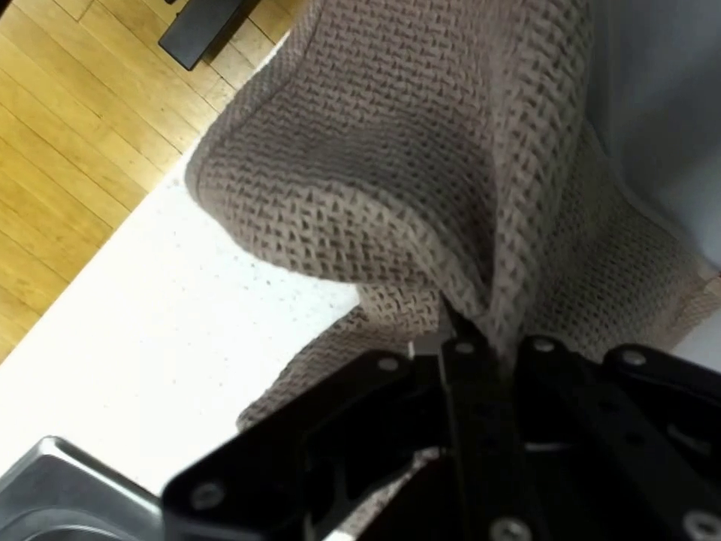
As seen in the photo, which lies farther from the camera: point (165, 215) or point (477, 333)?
point (165, 215)
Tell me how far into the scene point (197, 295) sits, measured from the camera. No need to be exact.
28 centimeters
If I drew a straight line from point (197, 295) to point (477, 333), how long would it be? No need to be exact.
18 centimeters
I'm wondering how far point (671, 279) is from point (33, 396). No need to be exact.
33 centimeters
